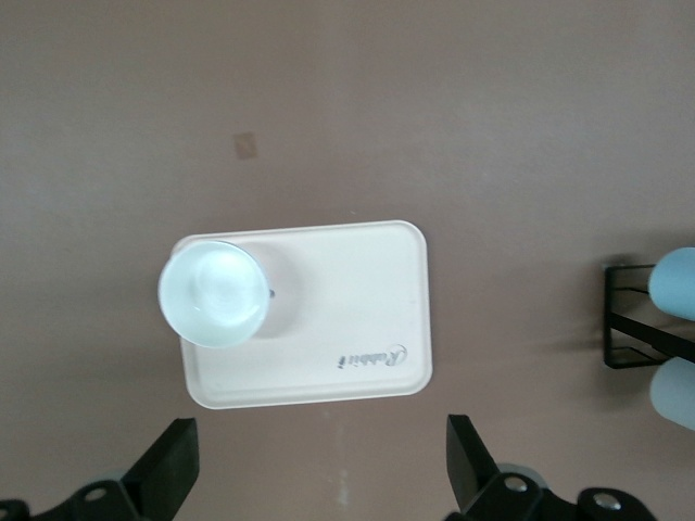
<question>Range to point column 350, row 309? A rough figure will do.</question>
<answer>around 527 mm</answer>
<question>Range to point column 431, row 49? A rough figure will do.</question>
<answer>around 490 mm</answer>
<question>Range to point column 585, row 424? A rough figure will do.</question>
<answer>around 557 mm</answer>
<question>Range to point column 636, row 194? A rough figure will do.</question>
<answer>around 518 mm</answer>
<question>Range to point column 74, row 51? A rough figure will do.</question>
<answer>around 480 mm</answer>
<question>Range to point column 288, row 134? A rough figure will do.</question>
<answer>around 498 mm</answer>
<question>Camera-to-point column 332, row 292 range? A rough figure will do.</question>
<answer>around 523 mm</answer>
